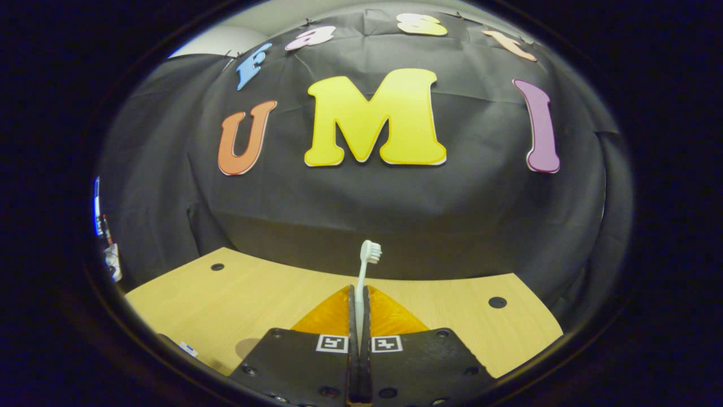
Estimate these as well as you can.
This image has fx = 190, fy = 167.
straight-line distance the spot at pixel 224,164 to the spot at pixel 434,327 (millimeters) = 859
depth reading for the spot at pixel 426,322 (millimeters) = 292
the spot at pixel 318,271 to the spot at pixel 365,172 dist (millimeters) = 353
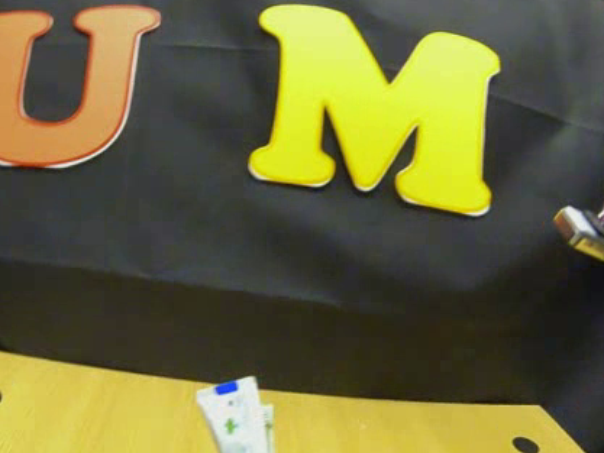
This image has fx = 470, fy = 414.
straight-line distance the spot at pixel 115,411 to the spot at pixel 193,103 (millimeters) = 470
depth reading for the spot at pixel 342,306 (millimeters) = 647
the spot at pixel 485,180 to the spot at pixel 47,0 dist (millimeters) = 685
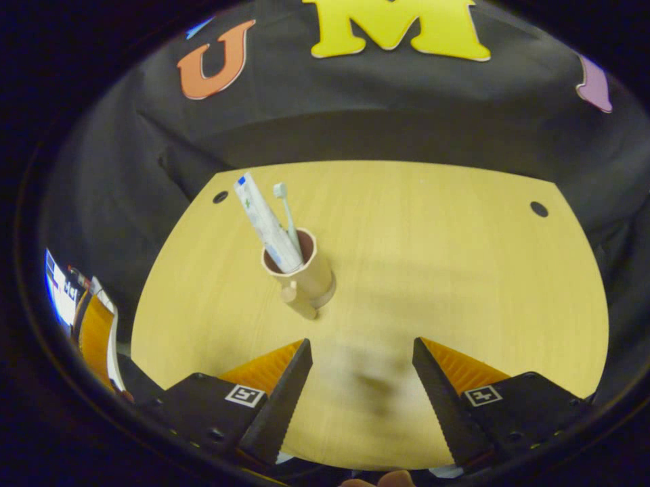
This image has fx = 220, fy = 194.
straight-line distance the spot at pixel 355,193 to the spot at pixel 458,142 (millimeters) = 273
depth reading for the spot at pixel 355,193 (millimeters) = 450
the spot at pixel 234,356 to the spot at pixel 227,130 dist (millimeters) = 607
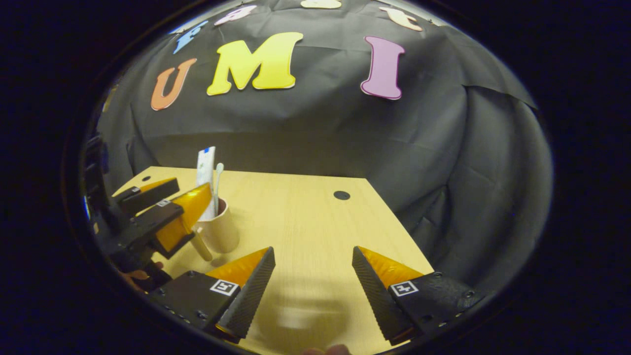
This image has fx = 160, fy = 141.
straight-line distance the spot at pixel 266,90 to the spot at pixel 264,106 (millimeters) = 64
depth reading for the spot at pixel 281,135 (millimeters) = 501
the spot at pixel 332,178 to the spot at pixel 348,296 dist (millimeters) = 469
